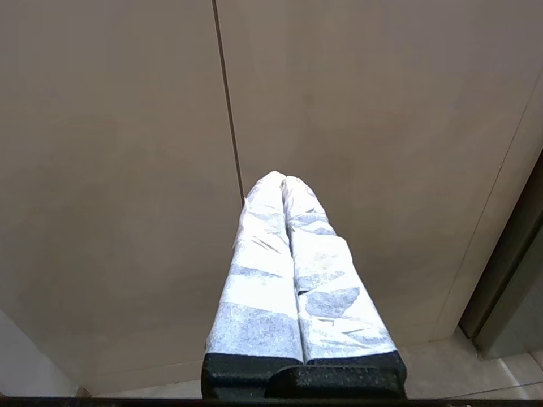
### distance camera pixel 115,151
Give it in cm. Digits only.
53.1

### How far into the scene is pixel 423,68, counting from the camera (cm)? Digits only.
53.6

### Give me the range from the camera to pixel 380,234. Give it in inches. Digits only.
29.4

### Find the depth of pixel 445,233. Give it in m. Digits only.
0.778

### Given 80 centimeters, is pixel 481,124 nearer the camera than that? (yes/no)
yes

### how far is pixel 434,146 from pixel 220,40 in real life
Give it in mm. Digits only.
389

